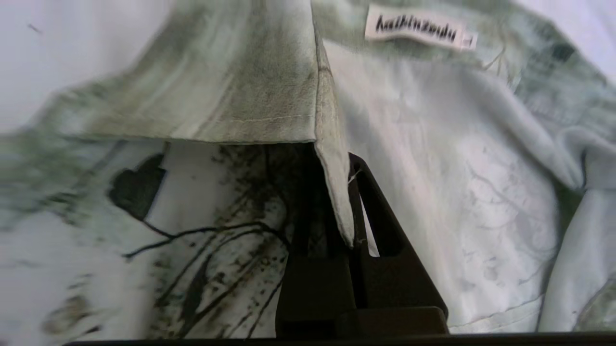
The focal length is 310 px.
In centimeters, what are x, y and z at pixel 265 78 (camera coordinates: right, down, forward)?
(-1.6, -4.1, 12.6)

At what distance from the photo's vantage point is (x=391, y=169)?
0.153 metres

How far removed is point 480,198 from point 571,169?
3.36 inches

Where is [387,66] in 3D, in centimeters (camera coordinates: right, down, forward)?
(4.4, -6.2, 16.8)

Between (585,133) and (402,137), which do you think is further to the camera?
(585,133)

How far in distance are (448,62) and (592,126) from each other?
0.389 feet

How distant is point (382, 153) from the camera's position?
0.153m

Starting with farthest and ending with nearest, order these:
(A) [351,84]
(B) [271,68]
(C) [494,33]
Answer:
1. (C) [494,33]
2. (A) [351,84]
3. (B) [271,68]

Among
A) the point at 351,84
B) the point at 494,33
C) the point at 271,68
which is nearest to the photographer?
the point at 271,68

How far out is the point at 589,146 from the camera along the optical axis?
0.207m

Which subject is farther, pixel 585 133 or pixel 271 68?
pixel 585 133

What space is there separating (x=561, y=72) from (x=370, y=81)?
14.7 centimetres

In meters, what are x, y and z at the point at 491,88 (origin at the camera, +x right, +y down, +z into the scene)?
(0.109, -0.055, 0.184)

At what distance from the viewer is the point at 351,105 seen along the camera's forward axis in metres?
0.153

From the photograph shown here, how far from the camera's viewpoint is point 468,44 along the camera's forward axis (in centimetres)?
17.8

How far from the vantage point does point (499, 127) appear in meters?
0.189

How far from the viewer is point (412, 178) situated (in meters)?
0.158

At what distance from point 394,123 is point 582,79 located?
153 millimetres

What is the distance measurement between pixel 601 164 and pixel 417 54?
0.150 meters

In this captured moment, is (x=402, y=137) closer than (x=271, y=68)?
No

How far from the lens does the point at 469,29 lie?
180mm

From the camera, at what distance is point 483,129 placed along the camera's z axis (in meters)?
0.186

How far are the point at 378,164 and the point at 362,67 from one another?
0.052 metres
